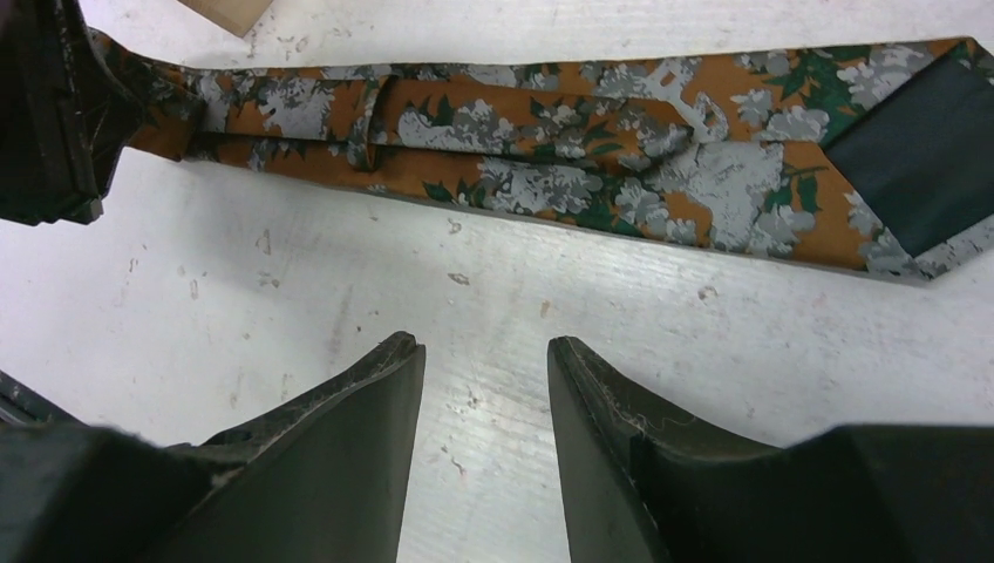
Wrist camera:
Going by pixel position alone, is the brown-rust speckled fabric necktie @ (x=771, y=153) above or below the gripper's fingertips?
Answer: In the image, the brown-rust speckled fabric necktie @ (x=771, y=153) is above the gripper's fingertips.
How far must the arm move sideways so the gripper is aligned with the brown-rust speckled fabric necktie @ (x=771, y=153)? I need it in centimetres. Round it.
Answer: The lateral move that lines the hand up with the brown-rust speckled fabric necktie @ (x=771, y=153) is 10 centimetres to the right.
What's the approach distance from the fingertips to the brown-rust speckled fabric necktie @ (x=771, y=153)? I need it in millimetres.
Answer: The brown-rust speckled fabric necktie @ (x=771, y=153) lies ahead of the gripper tips, along the gripper axis, by 71 millimetres.
